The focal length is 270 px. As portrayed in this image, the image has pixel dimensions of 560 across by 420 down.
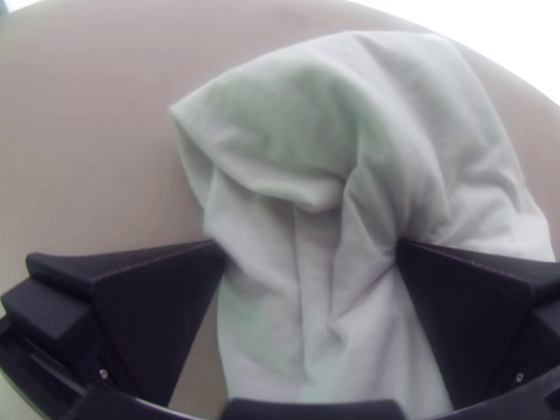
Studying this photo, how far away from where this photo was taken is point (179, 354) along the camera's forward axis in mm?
75

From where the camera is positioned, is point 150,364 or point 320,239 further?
point 320,239

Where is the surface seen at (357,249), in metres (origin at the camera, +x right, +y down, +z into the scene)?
(0.027, 0.014, 0.092)

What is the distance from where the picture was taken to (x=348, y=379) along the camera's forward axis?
81 mm

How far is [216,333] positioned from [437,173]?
0.104 m

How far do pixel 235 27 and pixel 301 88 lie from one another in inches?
3.30

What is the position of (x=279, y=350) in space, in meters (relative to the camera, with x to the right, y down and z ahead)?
(-0.002, 0.053, 0.092)

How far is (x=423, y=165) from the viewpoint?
0.274ft

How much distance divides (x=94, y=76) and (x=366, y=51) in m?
0.159

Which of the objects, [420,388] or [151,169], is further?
[151,169]

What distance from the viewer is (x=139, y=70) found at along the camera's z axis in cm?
12.6

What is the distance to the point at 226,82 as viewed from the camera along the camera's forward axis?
9.6 centimetres

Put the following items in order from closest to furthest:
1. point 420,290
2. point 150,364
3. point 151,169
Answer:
point 150,364 → point 420,290 → point 151,169

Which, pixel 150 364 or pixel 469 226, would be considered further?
pixel 469 226

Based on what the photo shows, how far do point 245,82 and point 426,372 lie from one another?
137 millimetres

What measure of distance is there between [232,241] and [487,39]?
0.786 ft

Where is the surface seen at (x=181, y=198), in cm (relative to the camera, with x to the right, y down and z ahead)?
(-4.3, -0.4, 11.3)

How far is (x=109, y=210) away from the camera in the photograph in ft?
0.367

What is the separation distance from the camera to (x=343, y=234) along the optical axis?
0.093 meters

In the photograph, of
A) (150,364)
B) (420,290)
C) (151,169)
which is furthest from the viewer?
(151,169)

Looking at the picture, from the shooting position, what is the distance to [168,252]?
0.234ft

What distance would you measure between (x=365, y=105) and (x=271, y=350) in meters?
0.094

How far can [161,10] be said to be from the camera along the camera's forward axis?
135 mm
